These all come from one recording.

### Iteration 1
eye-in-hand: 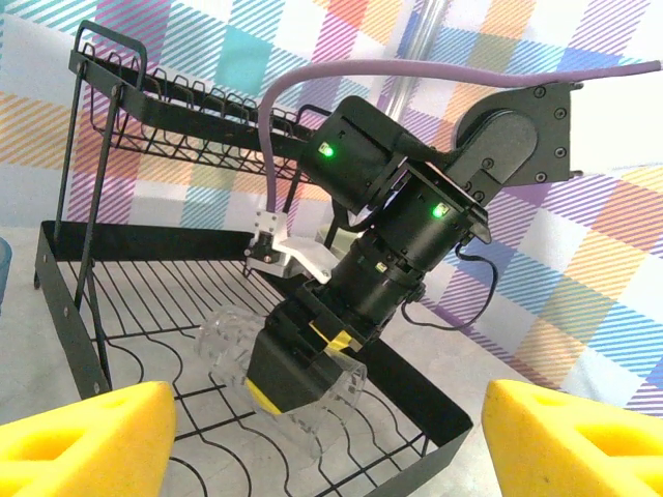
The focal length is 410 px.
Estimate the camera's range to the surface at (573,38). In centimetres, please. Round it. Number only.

68


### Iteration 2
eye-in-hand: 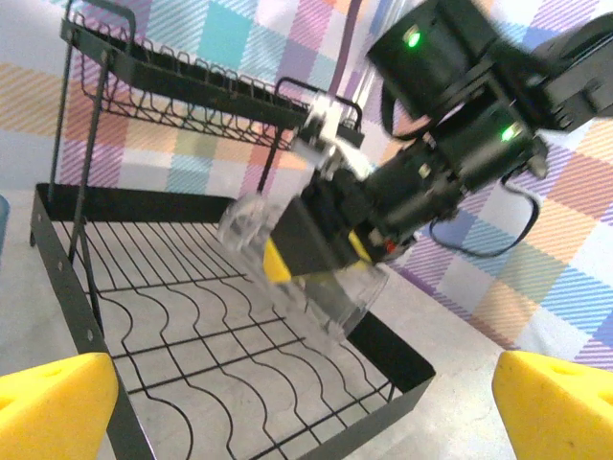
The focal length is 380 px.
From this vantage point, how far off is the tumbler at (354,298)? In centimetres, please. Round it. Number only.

29

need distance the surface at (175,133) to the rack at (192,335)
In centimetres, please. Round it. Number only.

41

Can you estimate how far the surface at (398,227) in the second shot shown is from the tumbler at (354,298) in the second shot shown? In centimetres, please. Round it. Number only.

6


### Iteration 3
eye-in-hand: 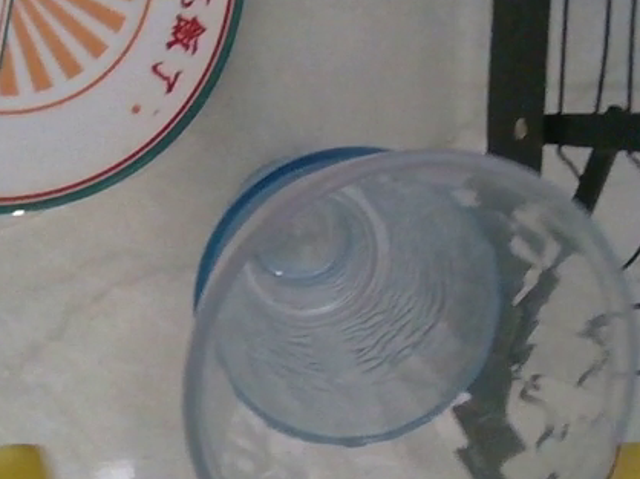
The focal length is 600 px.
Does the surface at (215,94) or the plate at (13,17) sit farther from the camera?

surface at (215,94)

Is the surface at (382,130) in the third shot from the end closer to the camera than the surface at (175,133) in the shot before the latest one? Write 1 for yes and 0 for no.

1

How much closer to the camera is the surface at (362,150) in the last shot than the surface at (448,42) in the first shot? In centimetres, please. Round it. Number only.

56

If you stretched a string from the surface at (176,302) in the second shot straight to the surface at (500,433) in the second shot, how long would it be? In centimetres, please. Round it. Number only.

41

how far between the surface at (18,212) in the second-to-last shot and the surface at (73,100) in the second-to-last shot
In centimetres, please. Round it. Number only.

18

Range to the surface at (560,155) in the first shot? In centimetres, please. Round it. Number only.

24

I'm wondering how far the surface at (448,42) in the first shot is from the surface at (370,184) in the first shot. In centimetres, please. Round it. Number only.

73

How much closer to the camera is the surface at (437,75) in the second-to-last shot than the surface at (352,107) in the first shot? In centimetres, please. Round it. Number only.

4

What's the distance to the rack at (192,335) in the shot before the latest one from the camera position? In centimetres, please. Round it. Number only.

40

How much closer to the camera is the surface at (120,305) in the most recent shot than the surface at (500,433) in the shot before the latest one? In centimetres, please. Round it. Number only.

15

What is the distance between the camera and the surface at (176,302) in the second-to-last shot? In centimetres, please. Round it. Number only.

43

